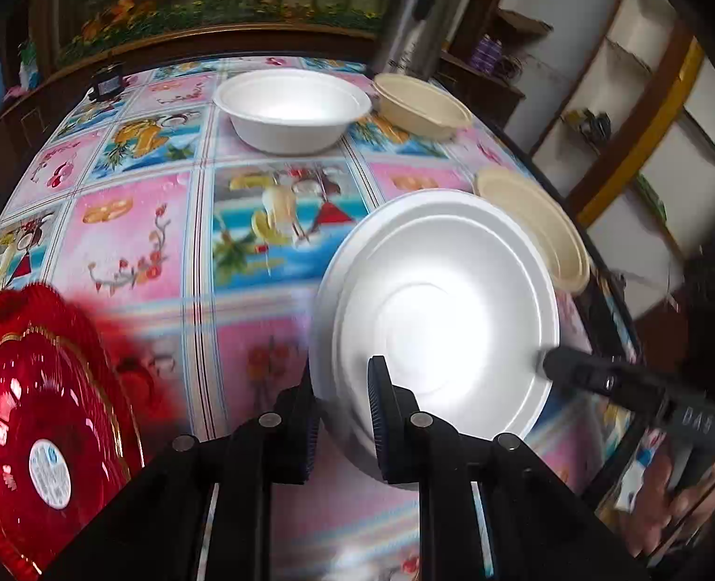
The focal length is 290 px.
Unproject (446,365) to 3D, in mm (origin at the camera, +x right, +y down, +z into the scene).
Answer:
(47, 39, 144)

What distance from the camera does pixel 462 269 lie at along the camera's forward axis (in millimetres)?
146

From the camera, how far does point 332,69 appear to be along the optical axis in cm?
42.1

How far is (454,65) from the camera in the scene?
39.84 inches

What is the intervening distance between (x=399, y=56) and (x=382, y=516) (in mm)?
598

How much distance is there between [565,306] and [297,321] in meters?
0.265

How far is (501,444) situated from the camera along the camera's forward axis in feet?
0.210

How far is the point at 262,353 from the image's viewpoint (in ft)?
0.501

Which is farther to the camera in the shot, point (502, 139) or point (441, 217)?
point (502, 139)

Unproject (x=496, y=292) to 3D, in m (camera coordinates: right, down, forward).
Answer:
(0.077, 0.001, 0.147)

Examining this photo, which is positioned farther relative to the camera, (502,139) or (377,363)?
(502,139)

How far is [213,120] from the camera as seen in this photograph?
0.843 feet

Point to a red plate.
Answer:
(49, 405)

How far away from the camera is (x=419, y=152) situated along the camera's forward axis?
31.2cm

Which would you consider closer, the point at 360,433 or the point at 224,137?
the point at 360,433

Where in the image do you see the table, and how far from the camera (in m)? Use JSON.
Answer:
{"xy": [139, 245], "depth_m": 0.162}

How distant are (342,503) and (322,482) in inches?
0.65

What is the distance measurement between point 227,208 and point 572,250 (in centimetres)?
32.7

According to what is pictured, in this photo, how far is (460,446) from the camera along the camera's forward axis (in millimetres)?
63
